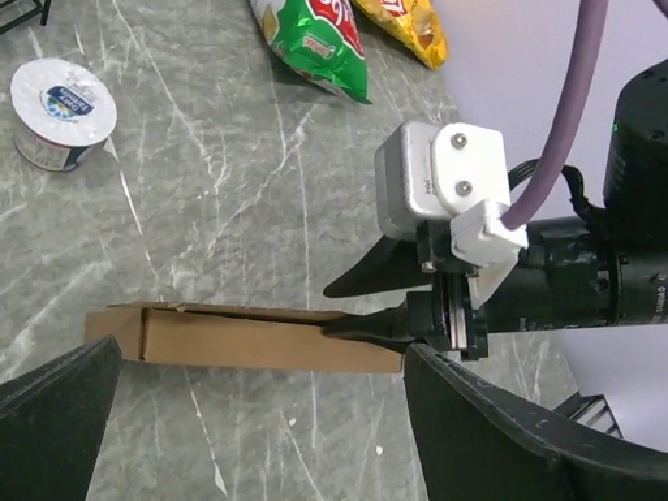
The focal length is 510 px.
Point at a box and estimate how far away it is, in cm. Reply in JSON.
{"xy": [190, 335], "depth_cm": 28.8}
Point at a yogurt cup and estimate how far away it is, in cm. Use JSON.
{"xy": [65, 107], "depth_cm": 36.9}
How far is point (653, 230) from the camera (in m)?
0.214
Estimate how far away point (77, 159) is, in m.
0.394
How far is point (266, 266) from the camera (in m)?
0.504
